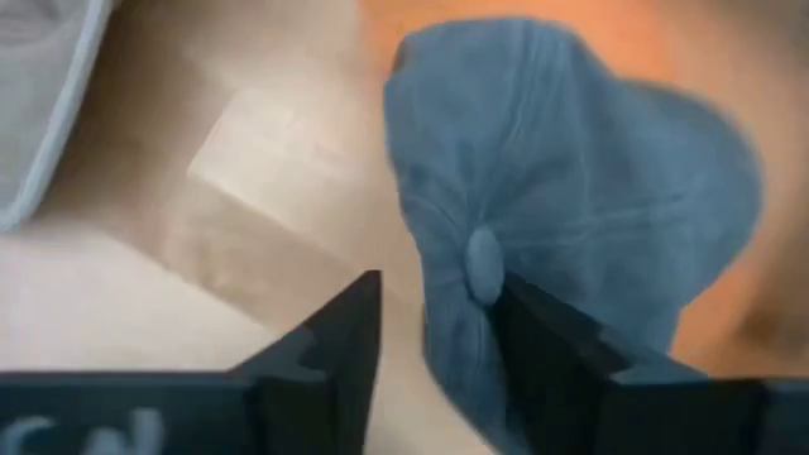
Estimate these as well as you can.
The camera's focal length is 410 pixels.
Q1. To reach the blue-grey cap at (569, 190) from the image centre, should the gripper move away from or towards the image's right edge?
[1] towards
[2] away from
A1. [1]

Q2. Which of the blue-grey cap at (569, 190) or the crown button at (480, 259) would a wiper moving upward from the image's bottom border reach sooner?
[1] the blue-grey cap
[2] the crown button
A2. [2]

